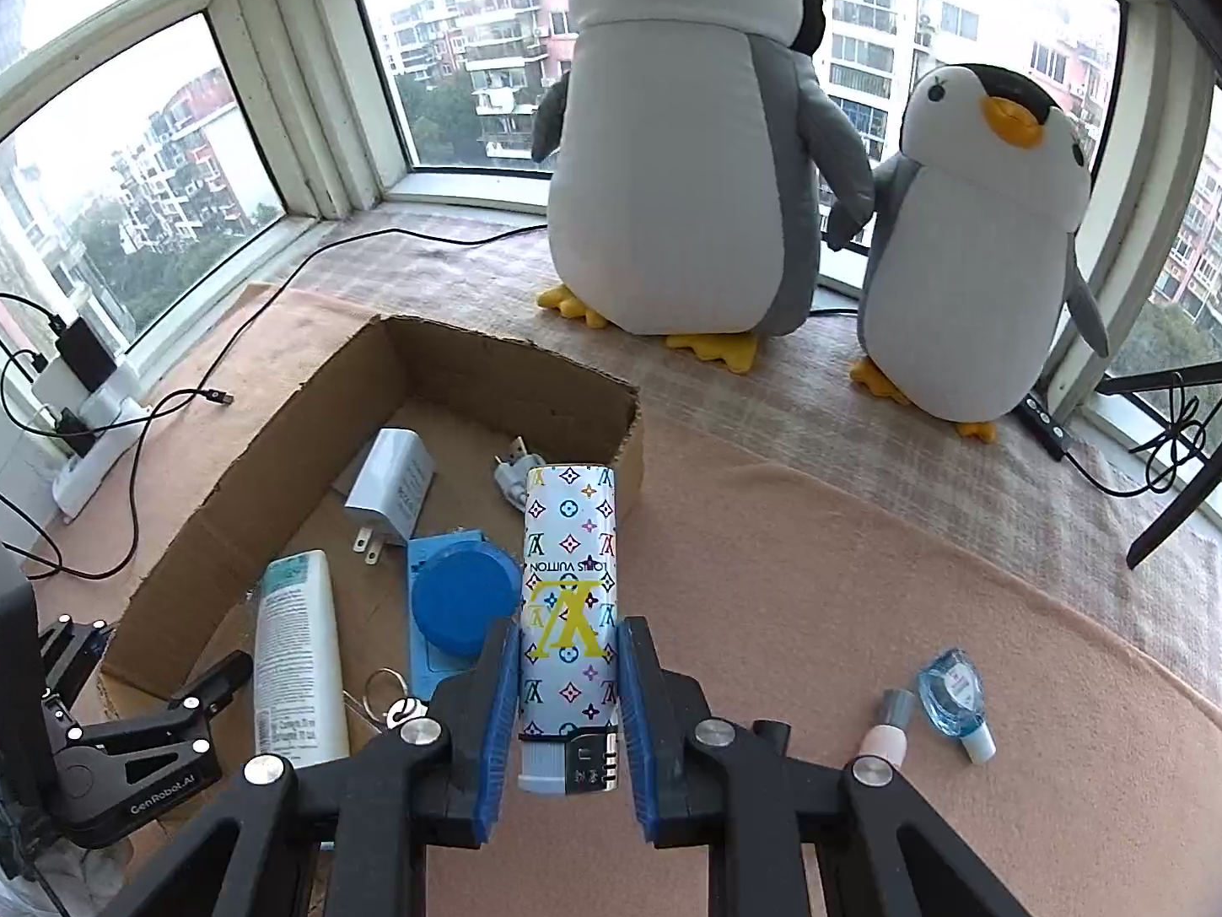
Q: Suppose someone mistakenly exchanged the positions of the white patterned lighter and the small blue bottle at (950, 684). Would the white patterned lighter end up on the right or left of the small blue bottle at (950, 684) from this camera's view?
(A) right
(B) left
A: (A)
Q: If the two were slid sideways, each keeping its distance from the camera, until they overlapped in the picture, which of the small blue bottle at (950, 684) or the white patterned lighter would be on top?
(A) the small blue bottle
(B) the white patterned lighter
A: (B)
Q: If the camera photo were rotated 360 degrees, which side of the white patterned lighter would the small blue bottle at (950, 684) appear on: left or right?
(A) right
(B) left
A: (A)
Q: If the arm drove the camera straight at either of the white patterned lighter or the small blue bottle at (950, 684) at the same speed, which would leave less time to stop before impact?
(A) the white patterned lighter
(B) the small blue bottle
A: (A)
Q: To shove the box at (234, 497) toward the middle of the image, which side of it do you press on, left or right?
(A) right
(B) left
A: (B)
